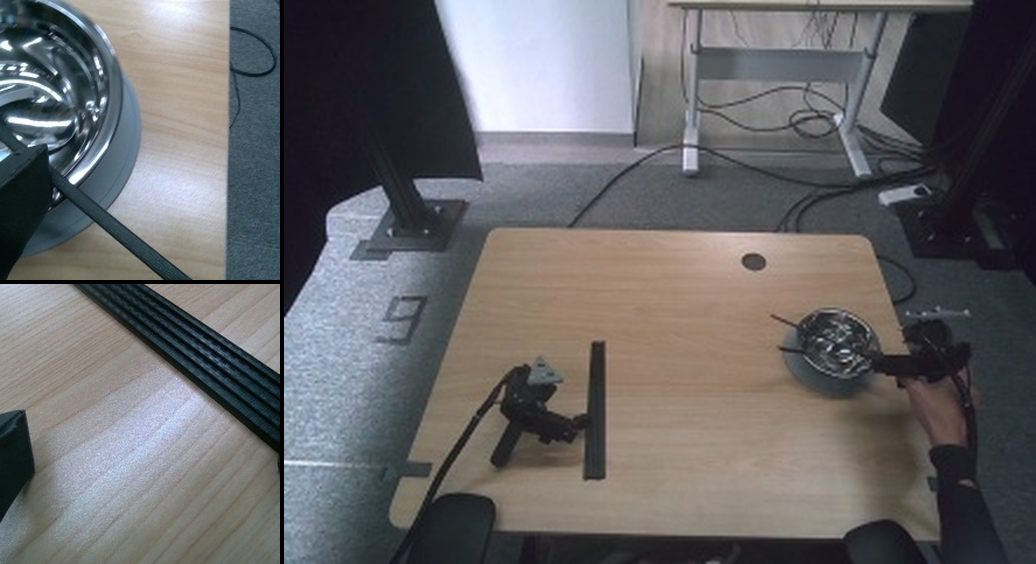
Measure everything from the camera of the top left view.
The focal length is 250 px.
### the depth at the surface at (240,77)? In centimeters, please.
101.5 cm

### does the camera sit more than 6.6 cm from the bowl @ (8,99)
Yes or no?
Yes

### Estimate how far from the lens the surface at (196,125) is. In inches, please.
7.0 in

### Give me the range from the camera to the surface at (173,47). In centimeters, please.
20.5 cm

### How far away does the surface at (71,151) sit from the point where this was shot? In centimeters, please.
14.5 cm

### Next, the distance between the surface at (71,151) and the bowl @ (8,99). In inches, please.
2.3 in

